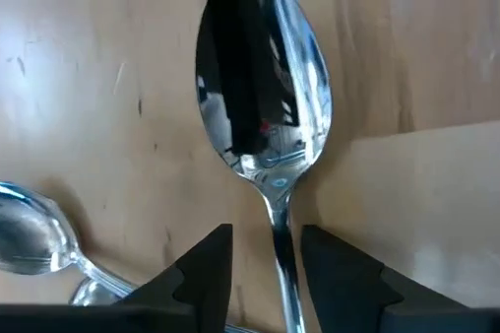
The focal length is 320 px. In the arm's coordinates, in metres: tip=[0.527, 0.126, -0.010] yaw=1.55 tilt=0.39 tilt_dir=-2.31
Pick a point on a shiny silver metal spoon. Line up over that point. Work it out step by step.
Shiny silver metal spoon: pixel (265, 99)
Where the gripper would land: (273, 235)
Gap right in the picture ≈ 0.002 m
Gap up in the picture ≈ 0.042 m
Picture right, in the arm's axes = (cos(yaw), sin(yaw)) = (cos(1.55), sin(1.55)) = (0.021, 1.000)
Picture up, in the arm's axes = (-sin(yaw), cos(yaw)) = (-1.000, 0.021)
Move = gap right * picture right + gap up * picture up = 0.002 * (0.021, 1.000) + 0.042 * (-1.000, 0.021) = (-0.042, 0.003) m
Goal = tip + move = (0.527, 0.126) + (-0.042, 0.003) = (0.485, 0.129) m
Distance to move = sqrt((-0.042)^2 + 0.003^2) = 0.042 m
Lined up to begin with (within 0.02 m)? 0.042 >= 0.02, so no
